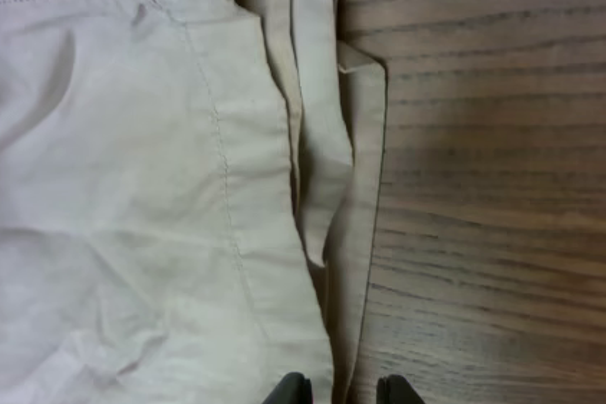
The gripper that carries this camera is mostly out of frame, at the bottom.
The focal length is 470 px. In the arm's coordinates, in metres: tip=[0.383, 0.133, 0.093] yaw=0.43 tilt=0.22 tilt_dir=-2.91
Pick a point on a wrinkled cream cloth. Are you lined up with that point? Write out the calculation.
Wrinkled cream cloth: at (111, 278)
Where the gripper would land: (397, 223)
Gap right in the picture ≈ -0.142 m
Gap up in the picture ≈ -0.044 m
Picture right, in the arm's axes = (cos(yaw), sin(yaw)) = (cos(0.43), sin(0.43)) = (0.909, 0.417)
Picture up, in the arm's axes = (-sin(yaw), cos(yaw)) = (-0.417, 0.909)
Move = gap right · picture right + gap up · picture up = -0.142 · (0.909, 0.417) + (-0.044) · (-0.417, 0.909) = (-0.111, -0.099) m
Target = tip + move = (0.383, 0.133) + (-0.111, -0.099) = (0.272, 0.034) m
Length of the move = √((-0.111)² + (-0.099)²) = 0.149 m
Lined up (within 0.02 m)? 0.149 ≥ 0.02, so no
